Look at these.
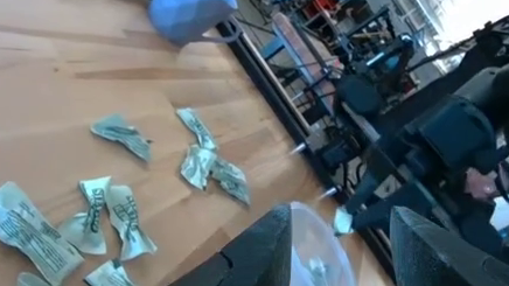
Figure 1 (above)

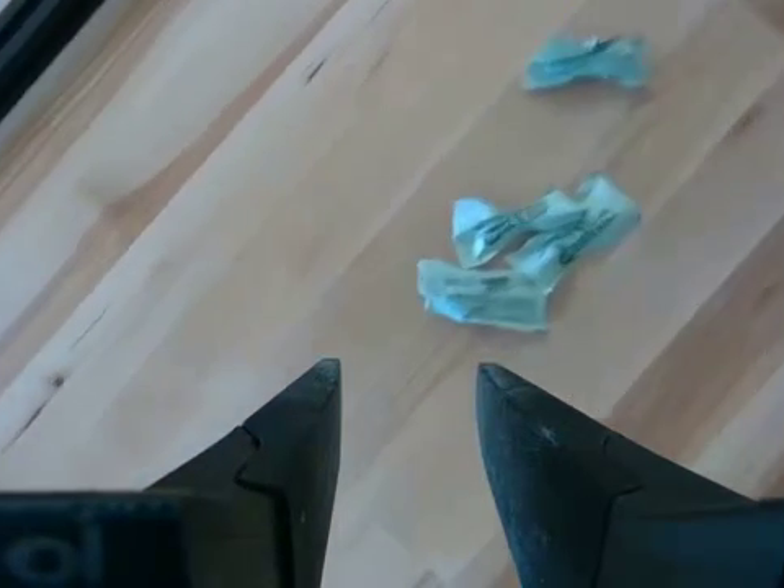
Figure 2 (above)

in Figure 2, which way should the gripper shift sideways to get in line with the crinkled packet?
right
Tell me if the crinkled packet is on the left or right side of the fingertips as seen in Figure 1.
left
